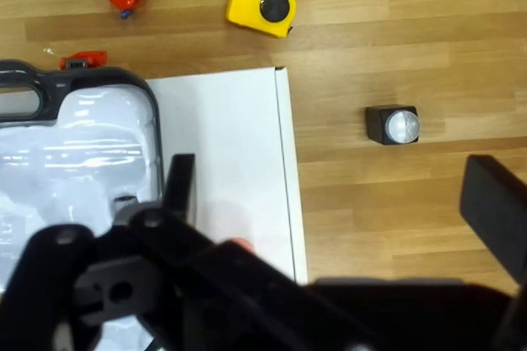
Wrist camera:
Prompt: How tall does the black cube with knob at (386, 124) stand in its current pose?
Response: Around 64 millimetres.

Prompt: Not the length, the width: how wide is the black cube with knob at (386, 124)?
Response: Around 37 millimetres.

